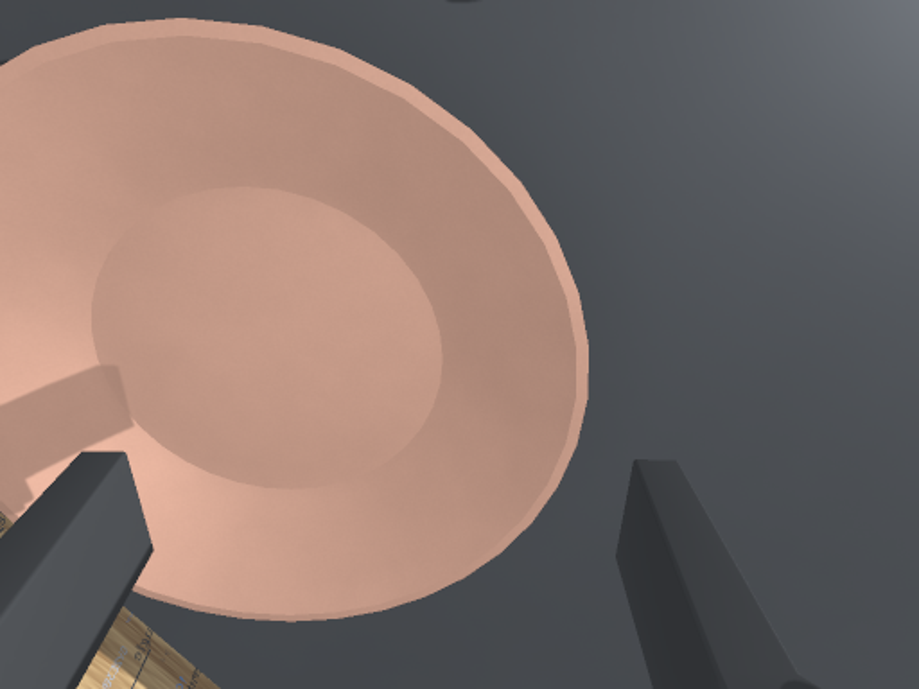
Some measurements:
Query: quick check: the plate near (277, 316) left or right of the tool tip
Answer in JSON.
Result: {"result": "left"}
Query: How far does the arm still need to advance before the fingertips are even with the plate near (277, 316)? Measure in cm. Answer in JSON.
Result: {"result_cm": 8.3}
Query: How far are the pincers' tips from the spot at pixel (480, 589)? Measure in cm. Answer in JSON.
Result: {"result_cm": 15.1}
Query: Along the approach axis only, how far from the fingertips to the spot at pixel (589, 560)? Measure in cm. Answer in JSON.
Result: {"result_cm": 8.9}
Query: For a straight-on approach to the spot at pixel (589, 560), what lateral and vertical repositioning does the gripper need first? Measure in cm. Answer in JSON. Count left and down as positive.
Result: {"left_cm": -5.7, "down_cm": 10.6}
